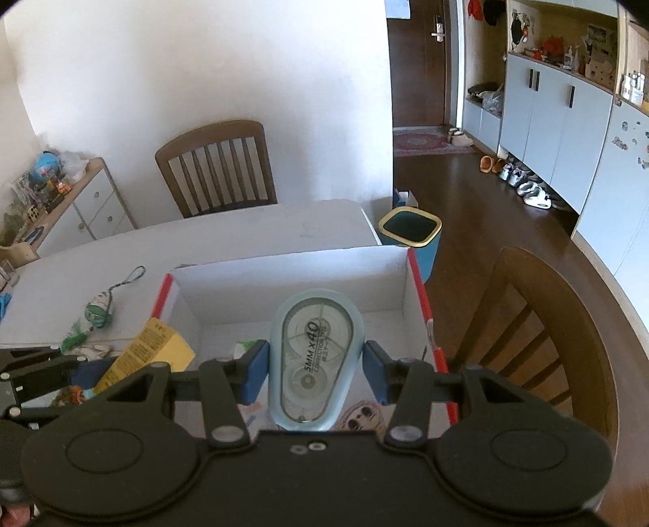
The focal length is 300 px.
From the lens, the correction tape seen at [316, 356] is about 136 mm away.
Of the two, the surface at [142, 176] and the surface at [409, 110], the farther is the surface at [409, 110].
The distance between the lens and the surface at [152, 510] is 32 mm.
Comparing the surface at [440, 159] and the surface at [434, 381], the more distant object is the surface at [440, 159].
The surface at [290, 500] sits 40 mm from the camera.
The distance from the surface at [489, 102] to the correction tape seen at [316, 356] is 2724 mm.
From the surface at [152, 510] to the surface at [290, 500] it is 23 mm.
